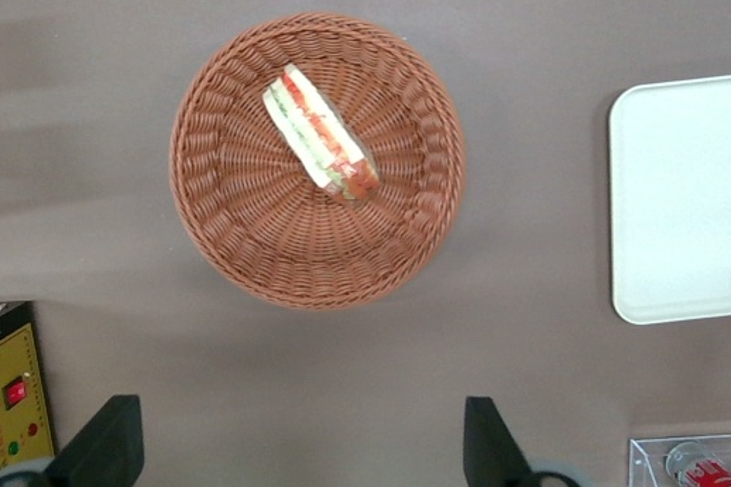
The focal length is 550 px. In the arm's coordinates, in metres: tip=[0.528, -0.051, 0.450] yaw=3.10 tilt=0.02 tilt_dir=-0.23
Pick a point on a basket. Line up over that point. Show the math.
Basket: at (302, 250)
Spot straight below the gripper: (343, 211)
Offset right in the picture: about -0.045 m
Offset up in the picture: about -0.042 m
Picture right, in the arm's axes = (cos(yaw), sin(yaw)) = (cos(3.10), sin(3.10)) = (-0.999, 0.042)
Picture up, in the arm's axes = (-sin(yaw), cos(yaw)) = (-0.042, -0.999)
Move = offset right * picture right + offset up * picture up = -0.045 * (-0.999, 0.042) + (-0.042) * (-0.042, -0.999) = (0.047, 0.040) m
Target = tip + move = (0.528, -0.051) + (0.047, 0.040) = (0.575, -0.011) m
Distance to move = sqrt(0.047^2 + 0.040^2) = 0.062 m
Lined up already (within 0.02 m)? 0.062 >= 0.02, so no
